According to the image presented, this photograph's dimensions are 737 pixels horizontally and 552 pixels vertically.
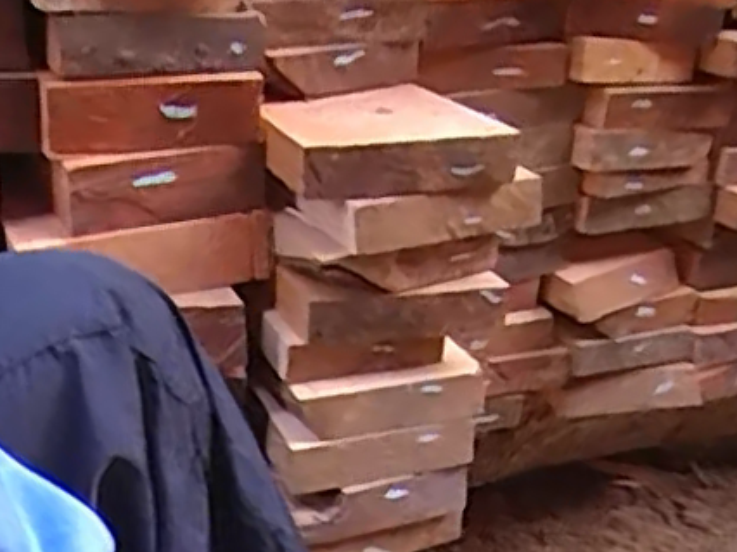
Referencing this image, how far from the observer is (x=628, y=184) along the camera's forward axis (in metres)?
0.769

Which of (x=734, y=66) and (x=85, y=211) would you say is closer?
(x=85, y=211)

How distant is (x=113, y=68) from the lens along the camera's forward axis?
53.8 centimetres

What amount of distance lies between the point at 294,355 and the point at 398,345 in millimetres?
62

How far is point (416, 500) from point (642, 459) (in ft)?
1.931

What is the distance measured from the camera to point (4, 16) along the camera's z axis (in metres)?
0.547

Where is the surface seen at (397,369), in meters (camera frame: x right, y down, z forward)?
(0.017, 0.057, 0.612)

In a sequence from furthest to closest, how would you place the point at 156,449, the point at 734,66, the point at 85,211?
the point at 734,66
the point at 85,211
the point at 156,449

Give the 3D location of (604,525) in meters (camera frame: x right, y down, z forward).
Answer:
(0.237, 0.251, 1.024)

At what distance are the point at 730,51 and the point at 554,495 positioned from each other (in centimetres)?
50.7

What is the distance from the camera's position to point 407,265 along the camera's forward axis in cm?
57.7

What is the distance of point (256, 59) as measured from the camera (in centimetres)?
58.3

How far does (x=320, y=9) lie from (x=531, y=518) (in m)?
0.596

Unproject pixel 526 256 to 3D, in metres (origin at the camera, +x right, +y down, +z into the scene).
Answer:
(0.122, -0.015, 0.780)

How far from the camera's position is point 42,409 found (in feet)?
1.205

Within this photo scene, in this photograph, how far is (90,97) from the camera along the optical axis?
0.537m

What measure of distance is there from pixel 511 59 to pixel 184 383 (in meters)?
0.401

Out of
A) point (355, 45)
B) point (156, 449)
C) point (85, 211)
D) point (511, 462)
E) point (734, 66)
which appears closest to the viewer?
point (156, 449)

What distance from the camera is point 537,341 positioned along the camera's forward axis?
2.618 feet

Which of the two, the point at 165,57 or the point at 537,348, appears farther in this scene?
the point at 537,348

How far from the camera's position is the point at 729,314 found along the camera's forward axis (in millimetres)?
862

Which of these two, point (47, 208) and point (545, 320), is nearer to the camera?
point (47, 208)

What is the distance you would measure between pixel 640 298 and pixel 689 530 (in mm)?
340
